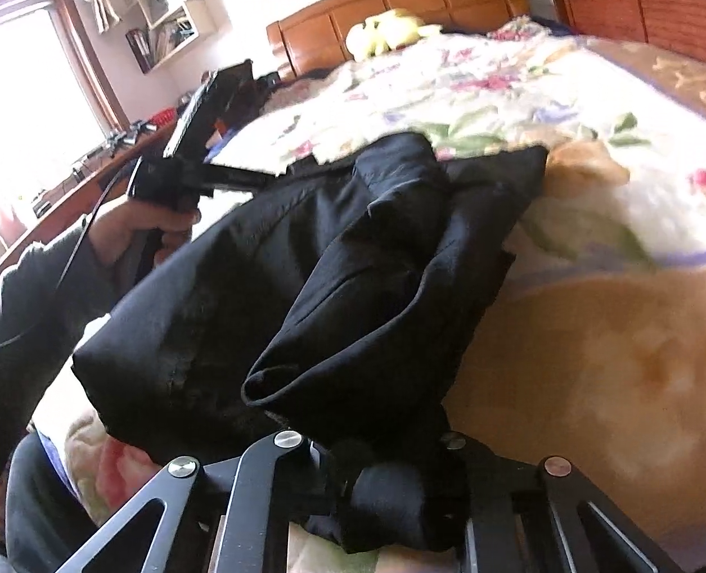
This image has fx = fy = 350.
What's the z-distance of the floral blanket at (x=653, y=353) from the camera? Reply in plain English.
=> Close to 0.127 m.
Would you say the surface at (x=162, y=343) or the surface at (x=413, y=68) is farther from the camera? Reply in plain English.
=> I think the surface at (x=413, y=68).
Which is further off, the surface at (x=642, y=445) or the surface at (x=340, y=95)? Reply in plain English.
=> Looks like the surface at (x=340, y=95).
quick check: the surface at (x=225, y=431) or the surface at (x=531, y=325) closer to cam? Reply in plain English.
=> It looks like the surface at (x=225, y=431) is nearer.
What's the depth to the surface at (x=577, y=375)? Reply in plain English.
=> Close to 0.143 m.
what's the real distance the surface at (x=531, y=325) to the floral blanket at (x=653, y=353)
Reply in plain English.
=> ~0.072 m
